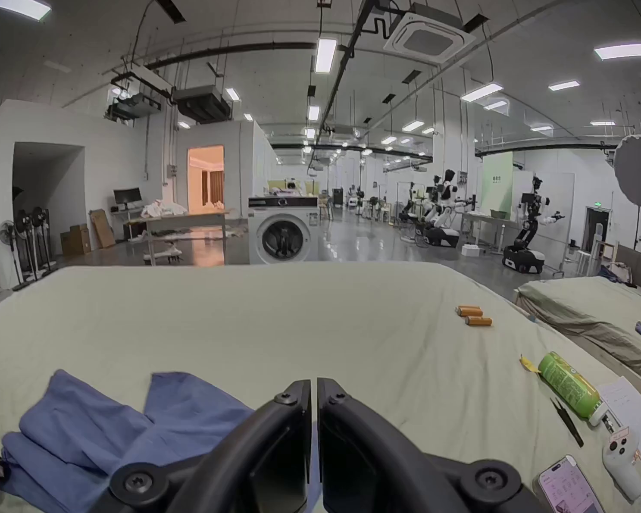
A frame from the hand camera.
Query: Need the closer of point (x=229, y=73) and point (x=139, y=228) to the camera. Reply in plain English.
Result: Point (x=139, y=228) is nearer.
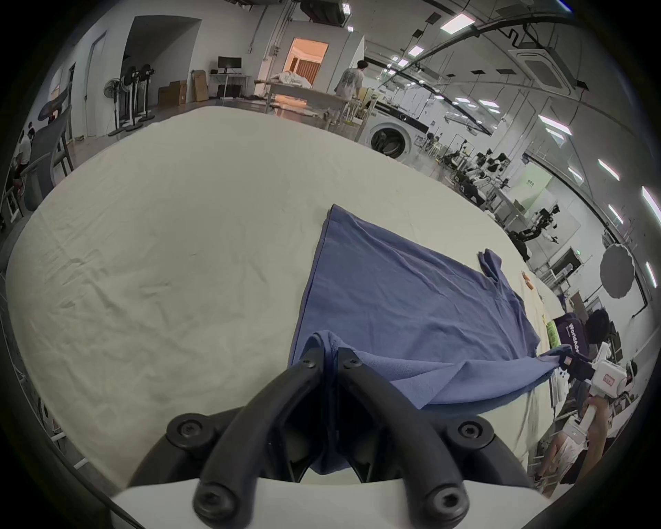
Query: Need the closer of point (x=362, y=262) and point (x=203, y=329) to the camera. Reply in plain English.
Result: Point (x=203, y=329) is nearer.
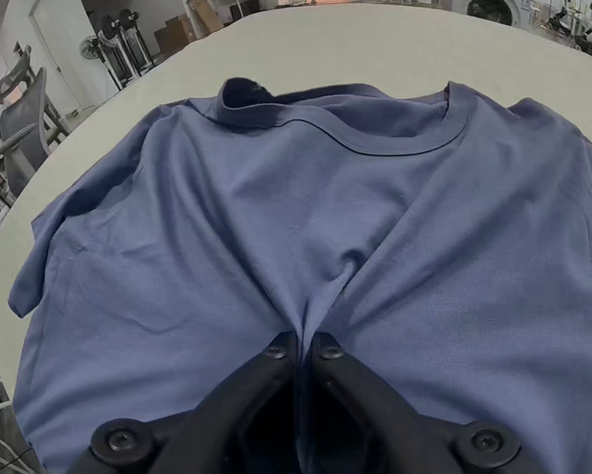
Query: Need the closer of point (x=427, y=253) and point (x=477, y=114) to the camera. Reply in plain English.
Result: Point (x=427, y=253) is nearer.
